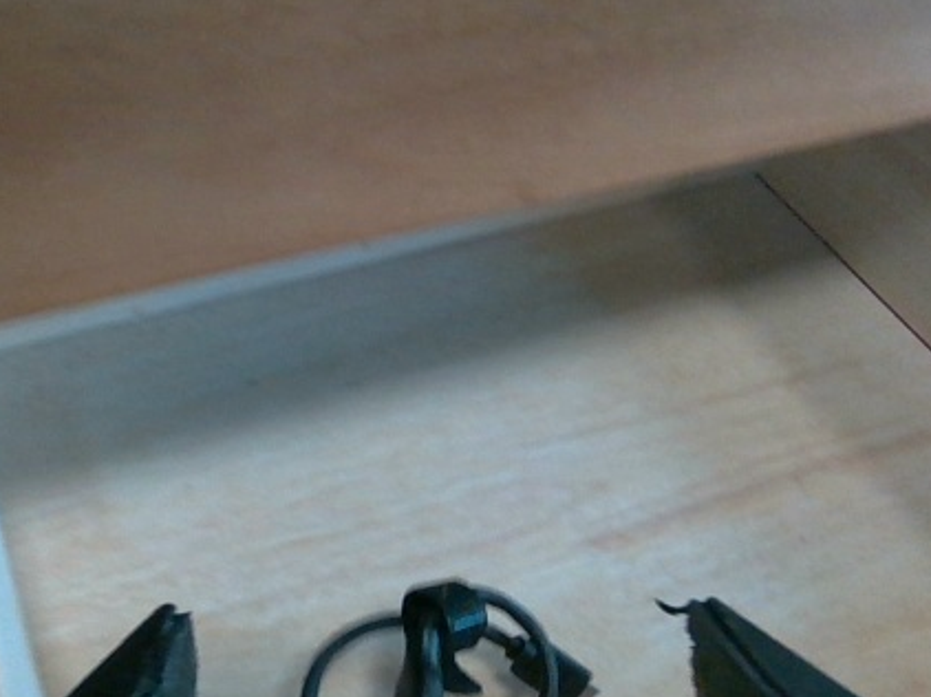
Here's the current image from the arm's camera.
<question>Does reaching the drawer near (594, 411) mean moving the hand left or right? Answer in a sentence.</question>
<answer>The answer is right.</answer>
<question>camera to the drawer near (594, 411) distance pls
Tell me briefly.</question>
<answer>12.8 inches, roughly.</answer>
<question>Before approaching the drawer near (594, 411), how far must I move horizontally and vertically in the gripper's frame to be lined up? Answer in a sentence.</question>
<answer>It's 3.2 inches right and 3.1 inches down in the gripper's frame.</answer>
